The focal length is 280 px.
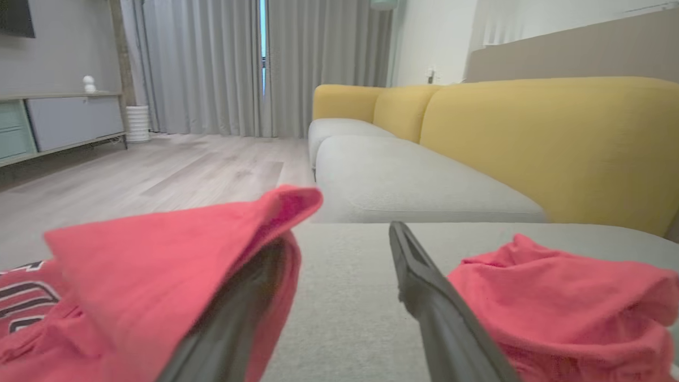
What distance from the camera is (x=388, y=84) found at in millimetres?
3461

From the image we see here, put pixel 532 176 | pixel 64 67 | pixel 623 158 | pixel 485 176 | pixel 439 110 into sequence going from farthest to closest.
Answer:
pixel 64 67 > pixel 439 110 > pixel 485 176 > pixel 532 176 > pixel 623 158

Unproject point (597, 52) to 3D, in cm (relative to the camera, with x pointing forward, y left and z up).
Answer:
(97.0, -90.8, 48.7)

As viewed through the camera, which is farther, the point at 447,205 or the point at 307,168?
the point at 307,168

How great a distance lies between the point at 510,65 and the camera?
1.422 m

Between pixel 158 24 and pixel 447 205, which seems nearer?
pixel 447 205

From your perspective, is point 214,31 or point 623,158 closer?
point 623,158

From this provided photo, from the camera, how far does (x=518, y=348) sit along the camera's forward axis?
0.185 meters

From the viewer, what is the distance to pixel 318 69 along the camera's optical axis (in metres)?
3.446

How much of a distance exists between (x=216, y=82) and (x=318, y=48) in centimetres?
128.7

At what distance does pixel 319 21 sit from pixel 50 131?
9.089 ft

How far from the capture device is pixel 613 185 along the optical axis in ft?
2.117

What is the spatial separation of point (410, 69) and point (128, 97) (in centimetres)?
276.8

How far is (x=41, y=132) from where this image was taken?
157.7cm

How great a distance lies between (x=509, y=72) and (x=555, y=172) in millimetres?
906

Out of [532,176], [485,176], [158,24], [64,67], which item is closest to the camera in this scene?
[532,176]

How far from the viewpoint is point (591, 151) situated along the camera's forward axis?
669mm

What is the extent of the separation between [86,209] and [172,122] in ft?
8.122

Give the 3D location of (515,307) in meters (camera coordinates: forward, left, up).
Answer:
(0.211, -0.139, -0.091)

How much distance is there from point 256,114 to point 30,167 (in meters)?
2.192

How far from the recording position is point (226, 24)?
3.174 m

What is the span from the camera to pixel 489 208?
0.687m

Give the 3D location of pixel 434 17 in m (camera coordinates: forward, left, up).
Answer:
(2.243, -0.752, 1.365)
